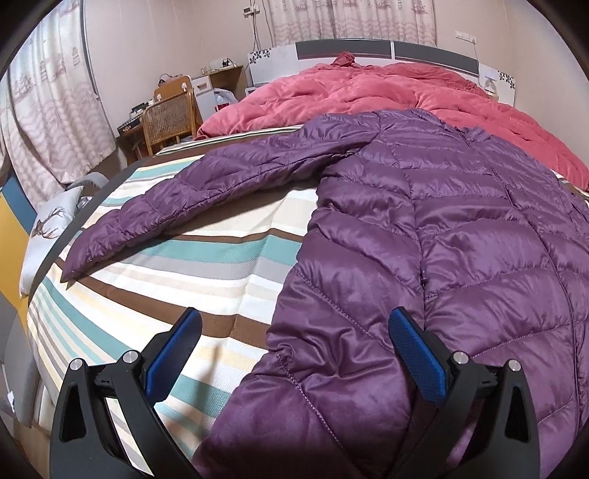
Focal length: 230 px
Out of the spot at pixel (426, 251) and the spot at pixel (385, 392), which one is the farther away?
The spot at pixel (426, 251)
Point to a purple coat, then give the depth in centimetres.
(460, 235), 13cm
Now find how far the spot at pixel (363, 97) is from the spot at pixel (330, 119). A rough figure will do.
34cm
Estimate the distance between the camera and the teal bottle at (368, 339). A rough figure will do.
I can't see the teal bottle here.
